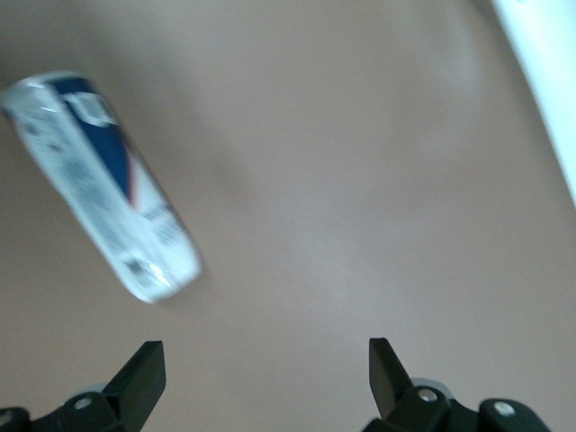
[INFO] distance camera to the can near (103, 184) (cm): 28.0
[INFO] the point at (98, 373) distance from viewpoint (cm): 39.6
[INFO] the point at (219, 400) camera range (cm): 42.3
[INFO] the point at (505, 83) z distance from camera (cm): 39.4
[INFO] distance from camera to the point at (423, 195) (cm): 41.3
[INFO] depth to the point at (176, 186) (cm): 37.2
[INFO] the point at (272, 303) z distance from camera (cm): 41.1
